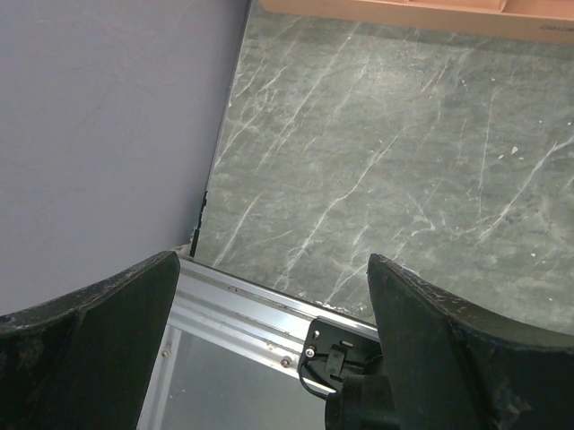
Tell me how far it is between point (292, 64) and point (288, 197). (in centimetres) 15.2
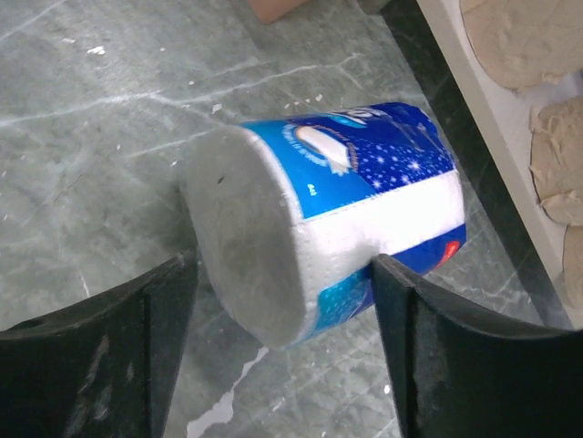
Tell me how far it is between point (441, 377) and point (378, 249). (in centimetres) 6.6
